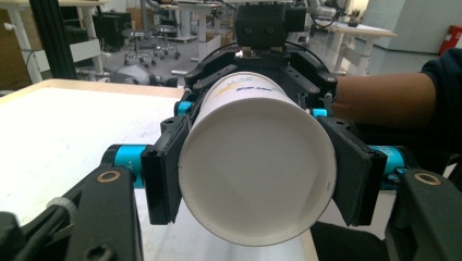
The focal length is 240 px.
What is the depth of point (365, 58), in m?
2.554
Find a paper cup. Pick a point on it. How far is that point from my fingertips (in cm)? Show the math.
Where the fingertips would meet: pixel (251, 145), depth: about 11.4 cm
Paper cup: pixel (257, 161), depth: about 8.1 cm
Forward = object depth - fingertip depth = 8.1 - 11.4 = -3.3 cm
Right of the fingertips: about -0.1 cm
Down from the fingertips: about 0.3 cm
Straight-line distance = sqrt(forward^2 + right^2 + down^2) = sqrt((-3.3)^2 + (-0.1)^2 + 0.3^2) = 3.3 cm
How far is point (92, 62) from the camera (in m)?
2.609
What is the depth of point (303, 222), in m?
0.084
